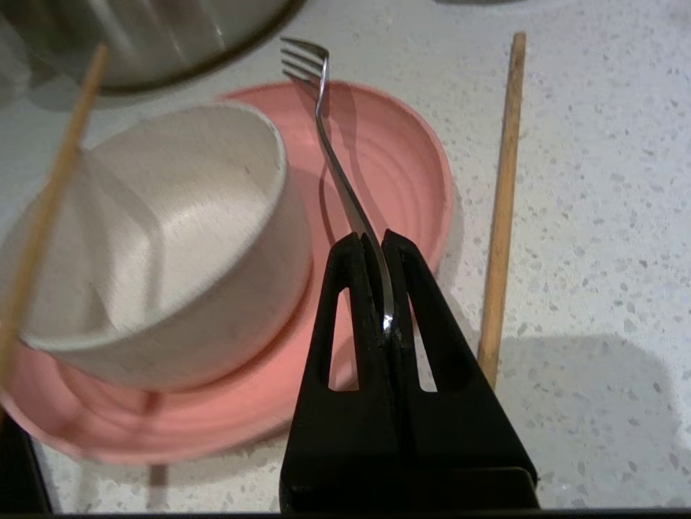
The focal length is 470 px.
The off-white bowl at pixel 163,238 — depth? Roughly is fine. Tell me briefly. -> The depth is 9 in.
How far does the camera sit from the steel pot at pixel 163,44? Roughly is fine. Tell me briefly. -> It's 13 in away.
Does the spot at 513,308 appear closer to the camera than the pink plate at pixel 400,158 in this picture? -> Yes
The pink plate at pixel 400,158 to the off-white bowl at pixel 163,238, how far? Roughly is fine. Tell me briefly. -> They're about 5 in apart.
